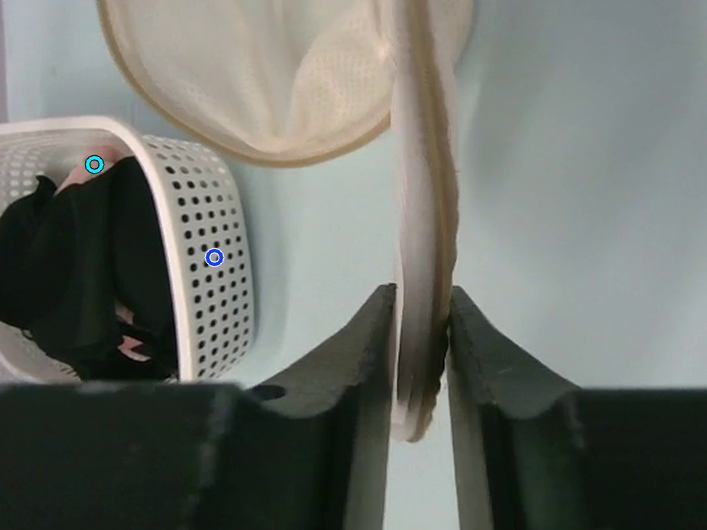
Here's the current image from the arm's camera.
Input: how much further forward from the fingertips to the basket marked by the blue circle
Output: ~14 cm
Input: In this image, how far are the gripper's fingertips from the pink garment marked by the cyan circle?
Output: ~40 cm
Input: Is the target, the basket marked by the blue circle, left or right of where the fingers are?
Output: Left
